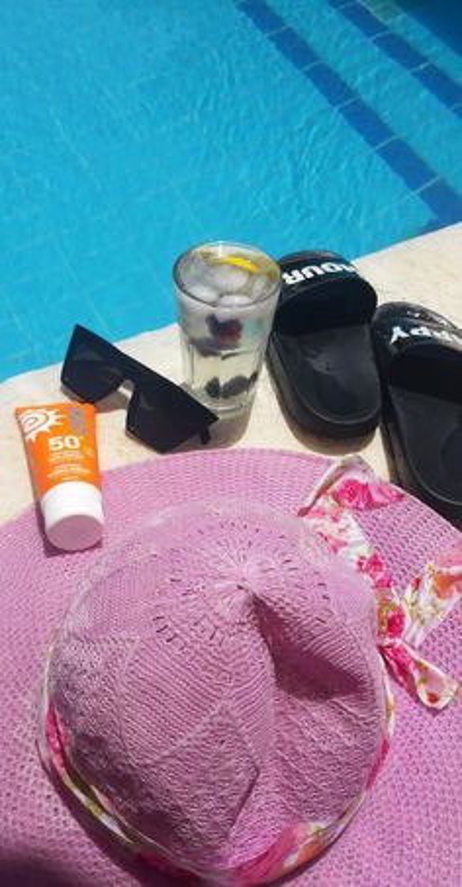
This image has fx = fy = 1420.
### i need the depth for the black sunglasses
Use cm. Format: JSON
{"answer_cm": 101.9}

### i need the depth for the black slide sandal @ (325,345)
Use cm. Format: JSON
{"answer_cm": 107.5}

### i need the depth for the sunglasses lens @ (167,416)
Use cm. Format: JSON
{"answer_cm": 101.8}

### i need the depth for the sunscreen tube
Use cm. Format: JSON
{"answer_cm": 91.0}

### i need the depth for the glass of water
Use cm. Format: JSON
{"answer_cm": 97.6}

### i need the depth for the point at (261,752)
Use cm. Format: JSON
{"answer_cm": 66.2}

